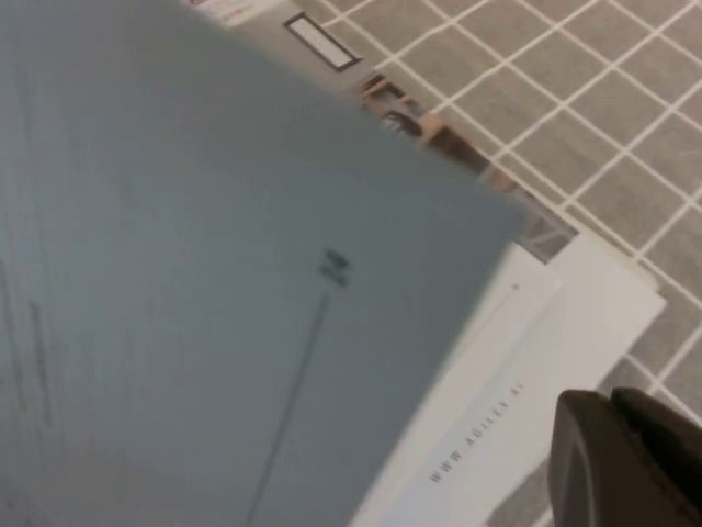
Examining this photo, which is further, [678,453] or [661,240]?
[661,240]

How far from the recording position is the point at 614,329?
30.2 centimetres

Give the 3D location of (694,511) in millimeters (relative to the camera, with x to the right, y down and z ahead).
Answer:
(39, 27, 75)

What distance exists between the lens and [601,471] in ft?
0.273

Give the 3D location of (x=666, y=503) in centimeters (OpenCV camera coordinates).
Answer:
(3.6, 2.6, 7.6)

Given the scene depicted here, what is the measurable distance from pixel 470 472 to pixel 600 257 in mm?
135

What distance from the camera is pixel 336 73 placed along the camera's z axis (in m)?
0.391

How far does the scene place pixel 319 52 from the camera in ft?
1.310

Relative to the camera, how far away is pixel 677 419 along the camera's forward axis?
0.320 ft

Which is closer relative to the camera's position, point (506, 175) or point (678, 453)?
point (678, 453)

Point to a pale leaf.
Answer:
(219, 275)

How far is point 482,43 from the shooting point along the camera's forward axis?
0.418 metres

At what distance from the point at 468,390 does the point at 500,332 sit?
0.114ft

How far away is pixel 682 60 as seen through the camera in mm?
428

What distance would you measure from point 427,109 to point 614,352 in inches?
6.72

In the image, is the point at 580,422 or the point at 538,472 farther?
the point at 538,472

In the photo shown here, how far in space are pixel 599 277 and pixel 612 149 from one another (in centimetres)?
9.6

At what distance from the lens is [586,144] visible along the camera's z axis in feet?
1.236
